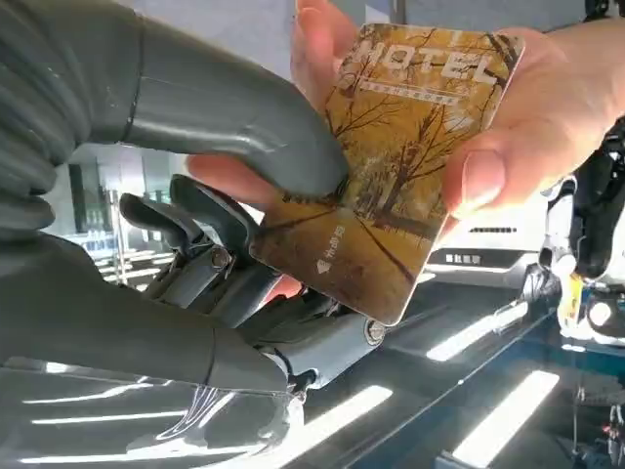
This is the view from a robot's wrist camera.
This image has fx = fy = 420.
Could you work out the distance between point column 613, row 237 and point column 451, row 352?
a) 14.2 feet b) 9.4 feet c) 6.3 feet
b

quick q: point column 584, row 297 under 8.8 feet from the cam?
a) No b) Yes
b

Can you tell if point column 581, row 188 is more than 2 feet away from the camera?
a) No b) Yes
b

